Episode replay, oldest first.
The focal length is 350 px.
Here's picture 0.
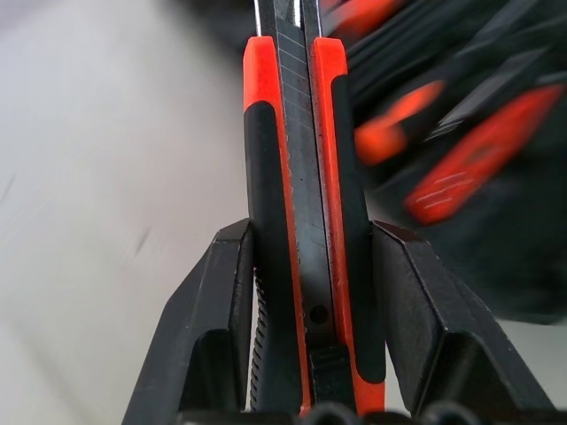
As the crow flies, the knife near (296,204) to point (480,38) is 6.0 inches.
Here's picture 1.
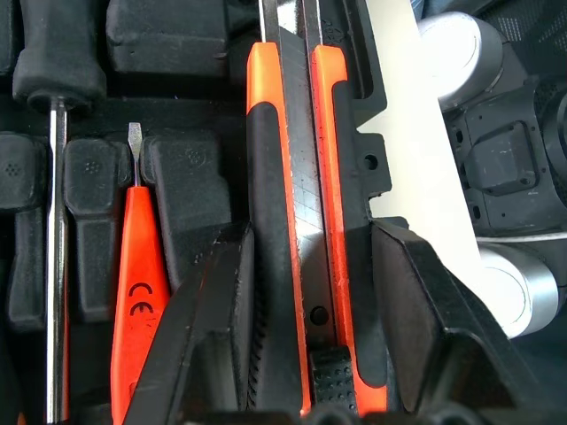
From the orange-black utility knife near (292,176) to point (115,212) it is 1.9 inches.
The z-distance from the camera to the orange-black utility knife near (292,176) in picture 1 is 4.1 inches.
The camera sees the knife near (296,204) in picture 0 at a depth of 3.7 inches.
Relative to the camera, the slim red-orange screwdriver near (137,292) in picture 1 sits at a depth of 3.3 inches.
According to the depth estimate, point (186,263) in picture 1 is 3.5 inches from the camera.
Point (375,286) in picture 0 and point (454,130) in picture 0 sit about 4.3 inches from each other.
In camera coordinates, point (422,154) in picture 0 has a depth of 6.3 inches.
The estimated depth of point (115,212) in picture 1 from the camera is 3.5 inches.
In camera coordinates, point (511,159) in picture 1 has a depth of 11.7 inches.
